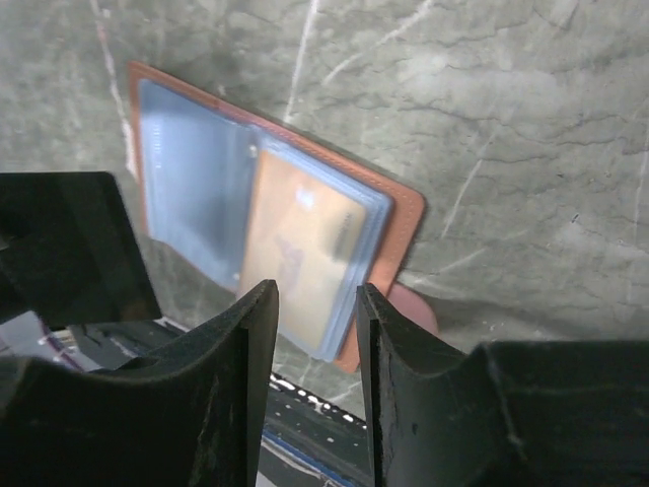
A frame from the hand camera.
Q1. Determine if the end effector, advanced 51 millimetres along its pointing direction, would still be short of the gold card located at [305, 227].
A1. no

